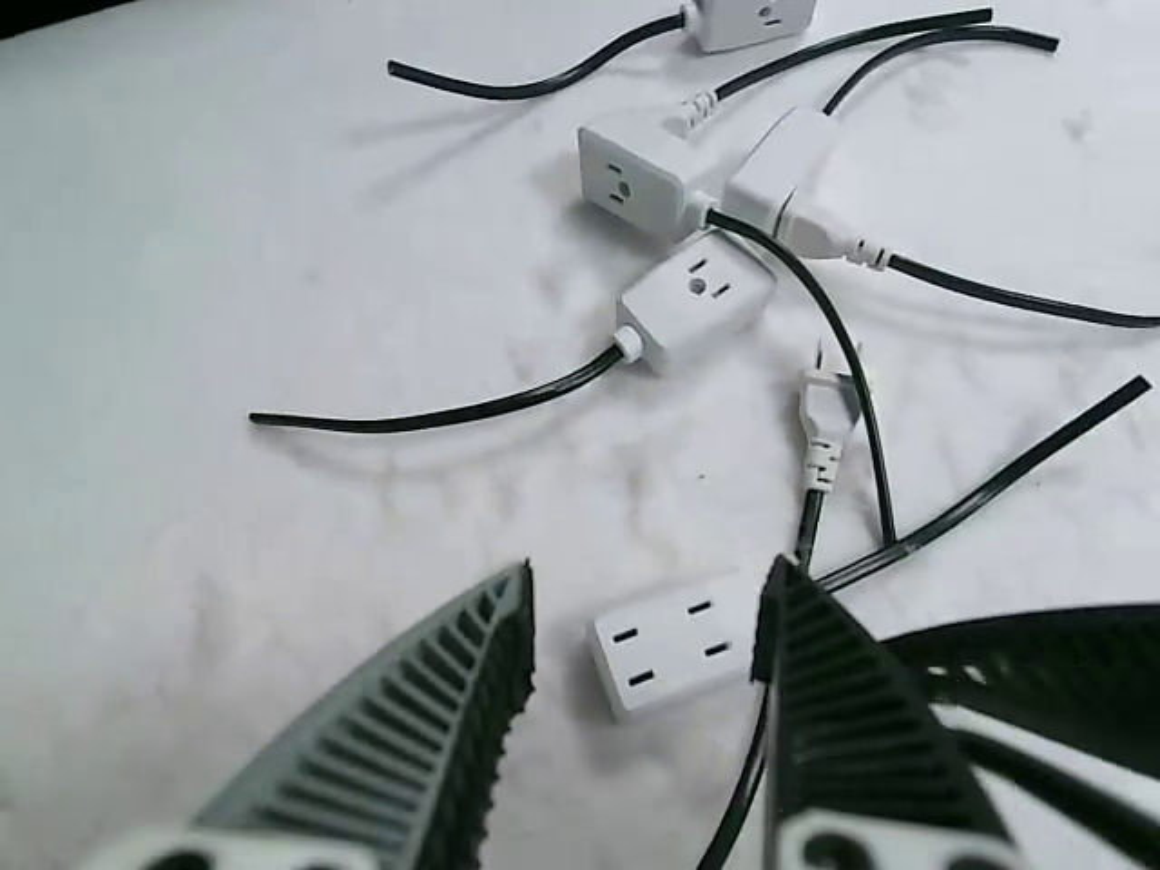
pos of the plug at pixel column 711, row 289 relative to cam, x right, y up, z backward, in millimetres
Answer: (45, 41, -249)
